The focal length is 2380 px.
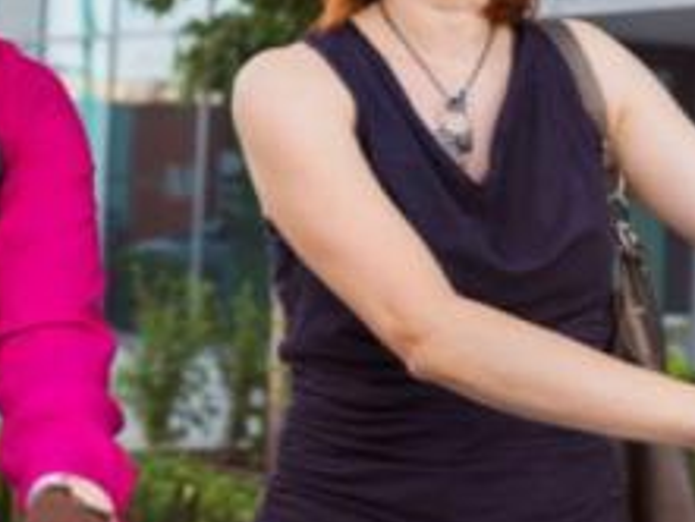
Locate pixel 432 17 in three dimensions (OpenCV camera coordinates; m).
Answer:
(0.09, -0.25, 2.50)

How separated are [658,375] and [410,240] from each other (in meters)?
0.26

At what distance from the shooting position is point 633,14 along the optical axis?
15.2m

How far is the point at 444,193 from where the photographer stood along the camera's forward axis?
236cm

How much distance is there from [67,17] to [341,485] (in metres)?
18.7

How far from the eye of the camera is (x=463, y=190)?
2364 millimetres

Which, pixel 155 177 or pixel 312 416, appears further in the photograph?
pixel 155 177

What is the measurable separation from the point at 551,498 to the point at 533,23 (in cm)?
52

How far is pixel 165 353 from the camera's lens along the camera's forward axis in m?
10.7

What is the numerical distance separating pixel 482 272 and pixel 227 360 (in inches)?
333

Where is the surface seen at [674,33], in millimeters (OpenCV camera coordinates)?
(2212, -1546, 16311)

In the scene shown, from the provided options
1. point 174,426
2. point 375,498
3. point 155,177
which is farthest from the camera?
point 155,177

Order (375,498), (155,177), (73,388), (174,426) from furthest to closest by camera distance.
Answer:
(155,177) > (174,426) > (375,498) > (73,388)

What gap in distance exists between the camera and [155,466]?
846 cm

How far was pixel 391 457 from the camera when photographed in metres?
2.38

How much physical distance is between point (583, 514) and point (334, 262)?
393mm

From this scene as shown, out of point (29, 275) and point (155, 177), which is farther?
point (155, 177)

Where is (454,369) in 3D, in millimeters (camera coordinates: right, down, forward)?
(95, 97, 2128)

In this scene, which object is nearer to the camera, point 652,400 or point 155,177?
point 652,400

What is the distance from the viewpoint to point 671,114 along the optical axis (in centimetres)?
254

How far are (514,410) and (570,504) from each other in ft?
1.01

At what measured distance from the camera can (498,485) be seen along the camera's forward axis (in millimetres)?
2354

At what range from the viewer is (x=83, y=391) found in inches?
75.7
